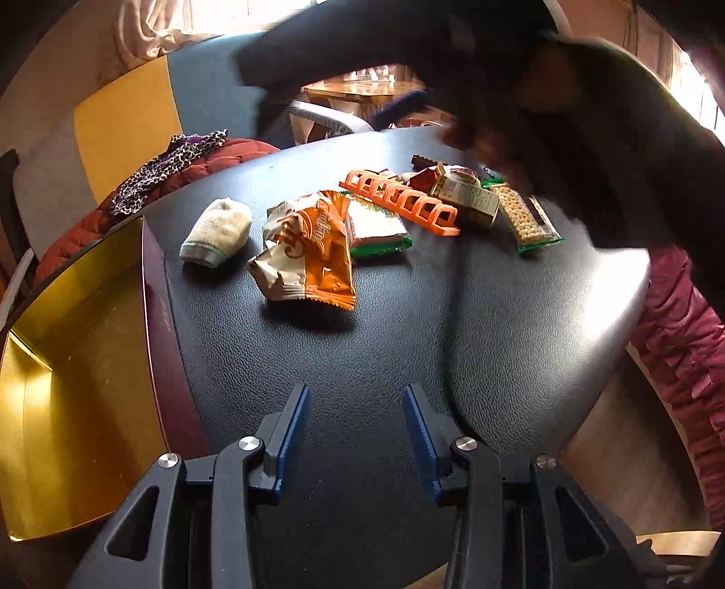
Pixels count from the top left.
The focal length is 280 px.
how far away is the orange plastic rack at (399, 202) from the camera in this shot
around 24.4cm
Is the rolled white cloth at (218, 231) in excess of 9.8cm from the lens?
yep
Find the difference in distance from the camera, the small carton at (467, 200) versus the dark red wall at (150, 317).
around 11.0cm
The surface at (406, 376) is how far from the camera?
around 17.5cm
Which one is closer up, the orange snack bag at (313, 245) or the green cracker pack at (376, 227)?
the orange snack bag
